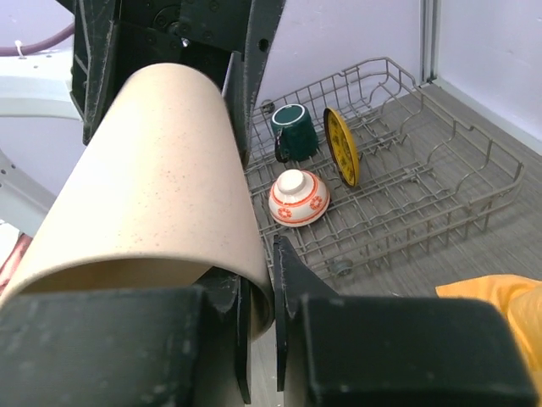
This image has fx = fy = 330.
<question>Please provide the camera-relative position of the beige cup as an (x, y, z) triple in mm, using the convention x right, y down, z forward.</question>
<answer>[-33, -4, 92]</answer>
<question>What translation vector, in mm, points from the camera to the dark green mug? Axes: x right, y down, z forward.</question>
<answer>[45, -149, 655]</answer>
